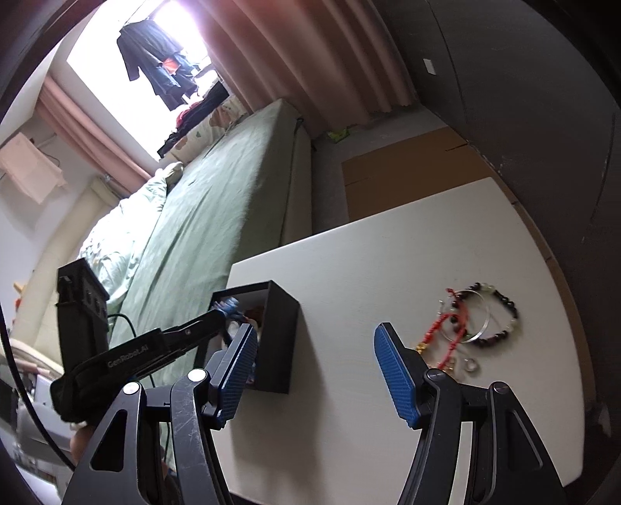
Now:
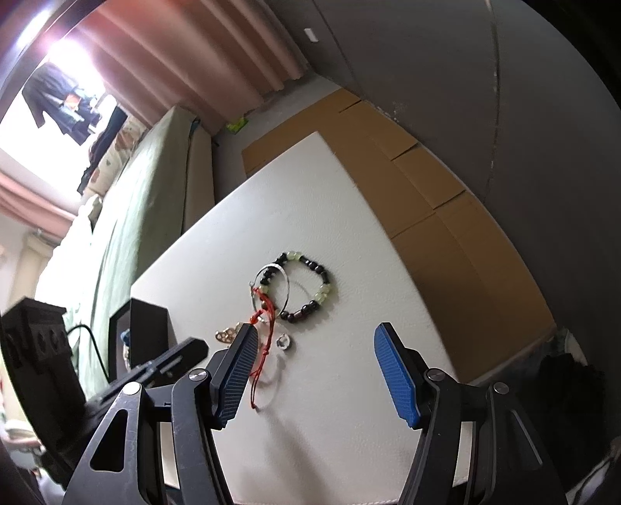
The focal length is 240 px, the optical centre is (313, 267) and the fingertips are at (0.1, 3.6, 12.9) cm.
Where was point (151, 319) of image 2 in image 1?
[285, 307]
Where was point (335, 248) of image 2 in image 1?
[521, 289]
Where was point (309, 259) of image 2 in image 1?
[502, 294]
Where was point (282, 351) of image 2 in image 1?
[466, 372]
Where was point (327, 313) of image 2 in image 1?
[512, 343]
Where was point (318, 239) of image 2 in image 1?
[507, 278]
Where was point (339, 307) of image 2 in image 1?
[522, 340]
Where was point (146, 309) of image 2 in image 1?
[282, 296]
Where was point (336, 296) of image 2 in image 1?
[520, 330]
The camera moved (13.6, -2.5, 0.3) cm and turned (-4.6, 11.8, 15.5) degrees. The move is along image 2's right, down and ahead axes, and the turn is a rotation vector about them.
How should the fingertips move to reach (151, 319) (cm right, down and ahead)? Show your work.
Match in image 1: (285, 307)
Lens distortion: too large to triangulate
Depth by eye ≈ 25.4 cm
Right of the camera ≈ -21.1 cm
Down from the camera ≈ 6.7 cm
From the fingertips = (right, down, depth) - fingertips = (-21.1, 6.7, 25.4) - (0.1, 3.6, 12.9) = (-21.2, 3.1, 12.5) cm
Between the fingers? no
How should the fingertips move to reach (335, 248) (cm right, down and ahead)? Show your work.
Match in image 1: (521, 289)
Lens distortion: too large to triangulate
Depth by eye ≈ 19.2 cm
Right of the camera = (x - centre x) * depth / focal length = (335 - 313) * 19.2 / 240 = 1.8 cm
Down from the camera = (y - centre y) * depth / focal length = (248 - 267) * 19.2 / 240 = -1.5 cm
From the fingertips = (right, down, depth) - fingertips = (1.8, -1.5, 19.2) - (0.1, 3.6, 12.9) = (1.7, -5.1, 6.3) cm
Between the fingers? no
